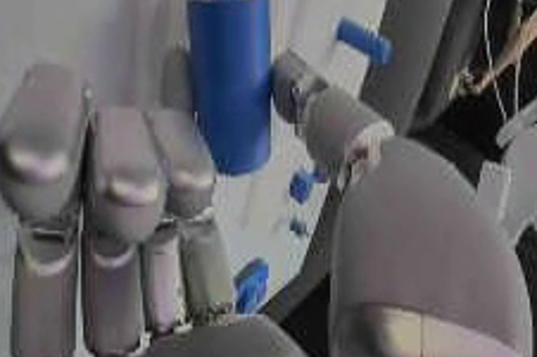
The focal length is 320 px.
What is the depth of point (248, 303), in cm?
31.8
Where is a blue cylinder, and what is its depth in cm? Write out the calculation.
Location: (231, 63)
Edge pixels: (193, 78), (269, 78)
Size in the image = 269 - 193 = 76 px
Real size ≈ 3.3 cm
Depth = focal length · real size / size in the image = 320 · 3.3 / 76 = 13.9 cm
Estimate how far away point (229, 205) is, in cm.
24.8
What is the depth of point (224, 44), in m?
0.13
